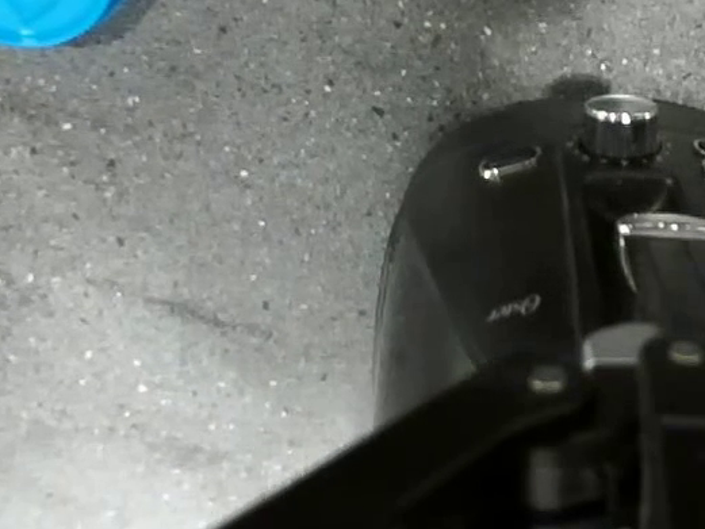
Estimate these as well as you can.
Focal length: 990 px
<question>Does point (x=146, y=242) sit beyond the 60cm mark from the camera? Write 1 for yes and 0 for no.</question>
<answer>0</answer>
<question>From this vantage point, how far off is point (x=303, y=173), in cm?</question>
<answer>39cm from the camera.</answer>
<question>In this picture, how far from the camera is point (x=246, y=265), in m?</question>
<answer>Maybe 0.41m.</answer>
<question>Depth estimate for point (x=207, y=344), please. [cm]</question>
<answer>It's roughly 42cm from the lens.</answer>
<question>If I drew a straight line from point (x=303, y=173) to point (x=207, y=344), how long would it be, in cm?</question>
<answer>About 9cm apart.</answer>
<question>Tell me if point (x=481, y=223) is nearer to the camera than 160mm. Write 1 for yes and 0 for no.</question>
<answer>0</answer>
